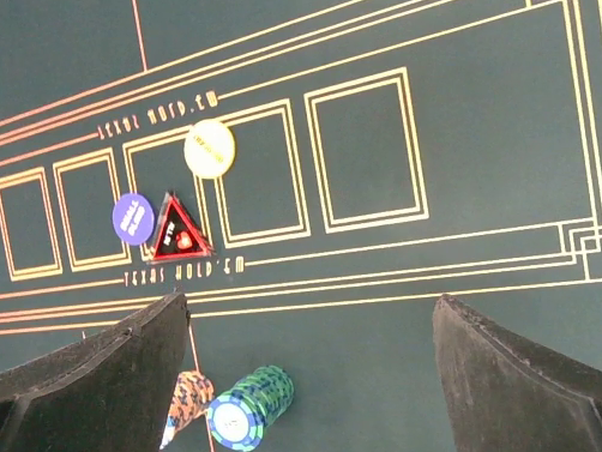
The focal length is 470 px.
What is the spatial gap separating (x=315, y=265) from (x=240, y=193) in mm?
87

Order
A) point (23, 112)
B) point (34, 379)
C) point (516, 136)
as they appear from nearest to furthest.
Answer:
point (34, 379) → point (516, 136) → point (23, 112)

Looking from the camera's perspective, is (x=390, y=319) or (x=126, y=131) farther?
(x=126, y=131)

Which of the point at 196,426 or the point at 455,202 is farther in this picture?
the point at 196,426

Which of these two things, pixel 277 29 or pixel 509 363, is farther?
pixel 277 29

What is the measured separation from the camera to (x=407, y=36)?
331 mm

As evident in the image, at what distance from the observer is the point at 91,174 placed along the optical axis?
45.4 centimetres

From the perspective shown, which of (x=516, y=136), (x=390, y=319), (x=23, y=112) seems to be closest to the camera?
(x=516, y=136)

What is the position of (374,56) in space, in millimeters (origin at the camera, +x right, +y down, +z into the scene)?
(53, -121, 341)

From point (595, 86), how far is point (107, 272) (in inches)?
16.80

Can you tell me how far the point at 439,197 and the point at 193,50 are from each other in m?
0.237

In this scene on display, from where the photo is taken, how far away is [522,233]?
0.310 m

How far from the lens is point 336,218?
36.0cm

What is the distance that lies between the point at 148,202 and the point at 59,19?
200 mm

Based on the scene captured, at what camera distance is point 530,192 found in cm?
30.7

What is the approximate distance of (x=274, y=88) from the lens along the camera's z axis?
37.4 cm

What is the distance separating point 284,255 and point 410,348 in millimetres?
121

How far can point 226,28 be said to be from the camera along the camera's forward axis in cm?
38.7

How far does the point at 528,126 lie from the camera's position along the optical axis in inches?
11.99

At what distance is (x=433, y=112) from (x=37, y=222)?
1.325 feet

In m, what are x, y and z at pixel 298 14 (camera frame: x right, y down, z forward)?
(-0.002, -0.160, 0.362)

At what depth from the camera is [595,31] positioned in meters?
0.287

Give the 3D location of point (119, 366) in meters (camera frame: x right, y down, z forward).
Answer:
(-0.038, 0.030, 0.099)
